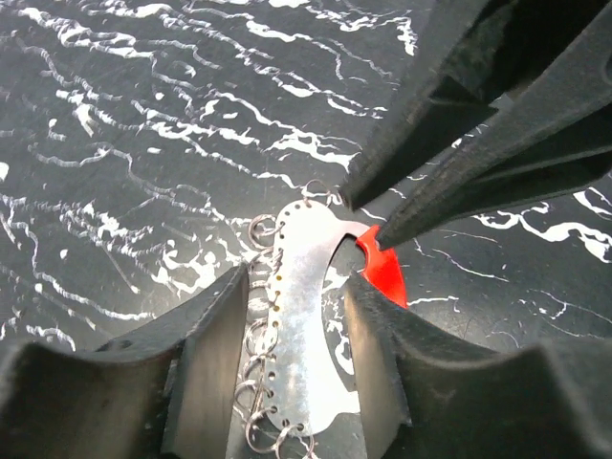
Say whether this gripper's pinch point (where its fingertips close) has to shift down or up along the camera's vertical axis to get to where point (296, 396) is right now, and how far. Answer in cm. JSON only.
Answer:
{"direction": "down", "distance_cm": 7.9}

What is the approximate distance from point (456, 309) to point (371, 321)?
7.06 inches

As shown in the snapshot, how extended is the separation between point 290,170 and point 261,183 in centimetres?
2.5

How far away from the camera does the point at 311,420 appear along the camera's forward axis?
8.52 inches

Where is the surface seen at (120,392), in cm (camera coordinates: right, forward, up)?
(-2.3, 4.9, -2.1)

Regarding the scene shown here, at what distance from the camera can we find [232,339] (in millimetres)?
109

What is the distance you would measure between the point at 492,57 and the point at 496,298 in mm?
185

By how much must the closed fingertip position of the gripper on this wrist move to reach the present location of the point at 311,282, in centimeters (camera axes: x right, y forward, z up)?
(1.0, 10.4, -1.5)

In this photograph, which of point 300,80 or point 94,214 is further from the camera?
point 300,80

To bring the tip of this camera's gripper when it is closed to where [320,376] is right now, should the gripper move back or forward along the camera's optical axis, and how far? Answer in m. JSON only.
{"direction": "forward", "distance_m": 0.078}

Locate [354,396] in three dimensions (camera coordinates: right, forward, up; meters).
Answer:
(0.016, 0.106, -0.047)

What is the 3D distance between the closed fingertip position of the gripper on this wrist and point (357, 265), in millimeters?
118

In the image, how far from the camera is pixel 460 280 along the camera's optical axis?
0.255 m

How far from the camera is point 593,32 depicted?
8.1 cm

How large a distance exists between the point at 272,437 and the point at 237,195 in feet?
0.537

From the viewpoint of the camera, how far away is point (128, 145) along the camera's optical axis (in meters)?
0.302

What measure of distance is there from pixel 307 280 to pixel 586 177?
166 millimetres

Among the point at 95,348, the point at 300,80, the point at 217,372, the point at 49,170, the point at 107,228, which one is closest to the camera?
the point at 217,372

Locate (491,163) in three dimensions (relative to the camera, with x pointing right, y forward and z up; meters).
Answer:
(0.052, 0.100, 0.018)

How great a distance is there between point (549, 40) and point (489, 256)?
17.7 cm

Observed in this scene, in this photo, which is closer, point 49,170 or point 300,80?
point 49,170

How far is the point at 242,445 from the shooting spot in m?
0.211

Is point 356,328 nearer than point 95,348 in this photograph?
Yes

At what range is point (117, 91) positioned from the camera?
328mm

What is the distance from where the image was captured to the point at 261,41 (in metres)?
0.358

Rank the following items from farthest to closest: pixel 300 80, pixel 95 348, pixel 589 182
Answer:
pixel 300 80 > pixel 95 348 > pixel 589 182

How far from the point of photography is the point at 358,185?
0.430 feet
